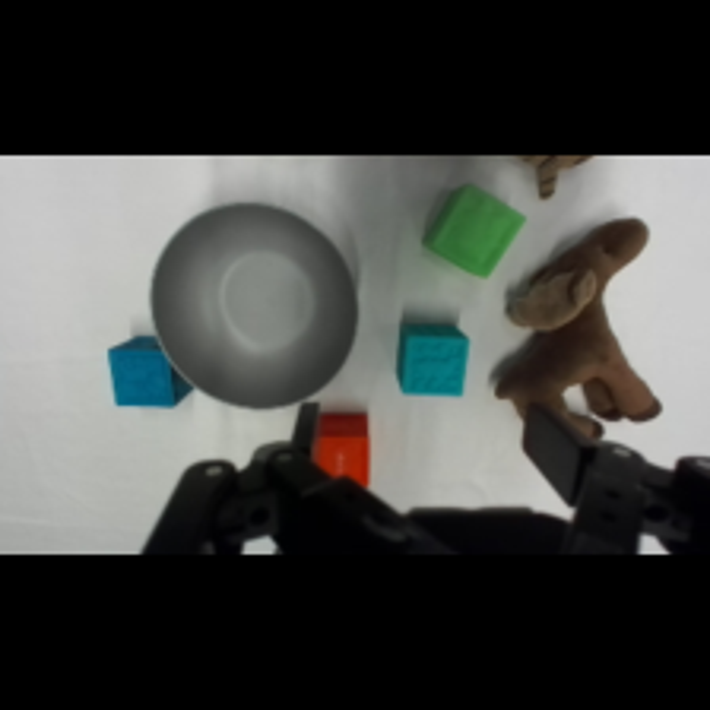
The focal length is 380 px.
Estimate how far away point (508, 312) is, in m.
0.374
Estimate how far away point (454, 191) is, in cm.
34.4
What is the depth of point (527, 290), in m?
0.373
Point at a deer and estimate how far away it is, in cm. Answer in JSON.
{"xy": [578, 324], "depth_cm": 33.8}
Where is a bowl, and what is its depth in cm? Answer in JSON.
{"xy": [255, 305], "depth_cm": 38.3}
